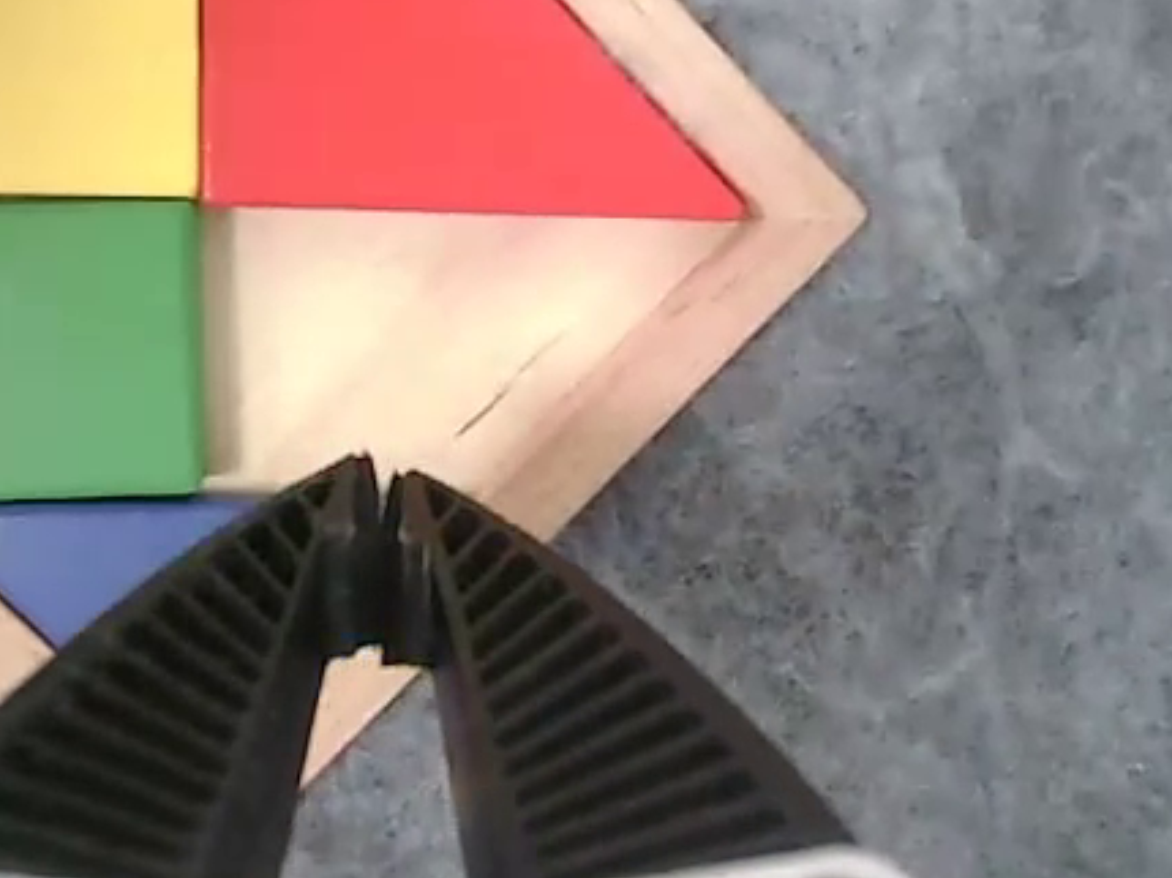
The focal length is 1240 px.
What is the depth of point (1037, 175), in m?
0.175
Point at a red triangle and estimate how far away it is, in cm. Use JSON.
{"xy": [391, 66], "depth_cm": 15.5}
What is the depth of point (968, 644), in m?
0.177
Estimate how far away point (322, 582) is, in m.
0.118
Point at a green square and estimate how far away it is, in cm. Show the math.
Location: (47, 317)
Edges: (42, 201), (51, 498)
Apparent size = sqrt((51 - 42)**2 + (498 - 201)**2) = 297 px
Real size ~ 3.7 cm
Depth = focal length * real size / apparent size = 1240 * 3.7 / 297 = 15.4 cm
